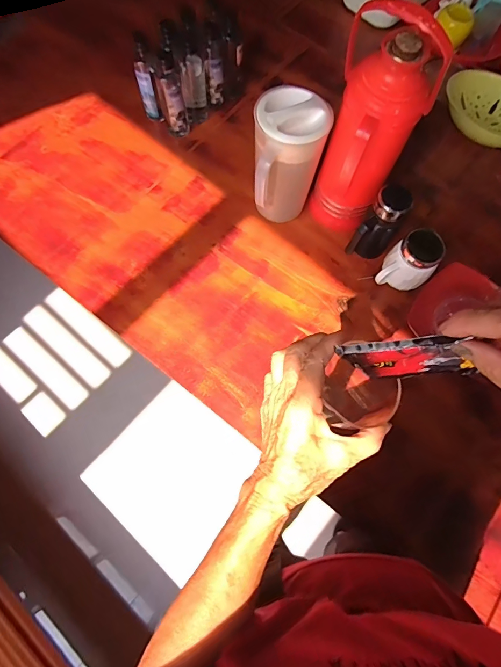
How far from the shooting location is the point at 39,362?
1248 mm

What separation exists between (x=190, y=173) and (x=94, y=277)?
31.8cm

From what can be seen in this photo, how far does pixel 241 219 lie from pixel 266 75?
0.421m

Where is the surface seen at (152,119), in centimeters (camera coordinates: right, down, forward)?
(-23.5, -51.3, 91.6)

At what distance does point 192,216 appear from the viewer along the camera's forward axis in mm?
824

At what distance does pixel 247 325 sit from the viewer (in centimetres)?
74.9

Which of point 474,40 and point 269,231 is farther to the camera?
point 474,40

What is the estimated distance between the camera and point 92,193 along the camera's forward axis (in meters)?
0.840

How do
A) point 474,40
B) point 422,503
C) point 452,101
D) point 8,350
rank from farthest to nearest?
point 8,350
point 474,40
point 452,101
point 422,503

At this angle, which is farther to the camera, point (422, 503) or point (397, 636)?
point (422, 503)

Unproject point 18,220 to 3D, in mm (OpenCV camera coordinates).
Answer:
(-493, -239, 810)

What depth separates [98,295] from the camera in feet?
2.508

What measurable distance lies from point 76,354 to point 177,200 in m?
0.675

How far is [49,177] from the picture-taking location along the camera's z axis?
2.783ft

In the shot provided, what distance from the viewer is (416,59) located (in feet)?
1.740

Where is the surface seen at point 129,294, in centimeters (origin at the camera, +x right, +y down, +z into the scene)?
(-24.1, -7.8, 76.4)

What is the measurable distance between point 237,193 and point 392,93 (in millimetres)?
368

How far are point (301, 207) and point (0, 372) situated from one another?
1.072 meters

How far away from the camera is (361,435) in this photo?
0.967 feet

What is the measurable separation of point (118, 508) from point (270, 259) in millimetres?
859

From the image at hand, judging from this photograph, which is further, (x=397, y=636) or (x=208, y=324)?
(x=208, y=324)

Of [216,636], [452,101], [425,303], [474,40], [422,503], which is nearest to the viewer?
[216,636]

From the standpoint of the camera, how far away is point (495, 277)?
80.8 centimetres
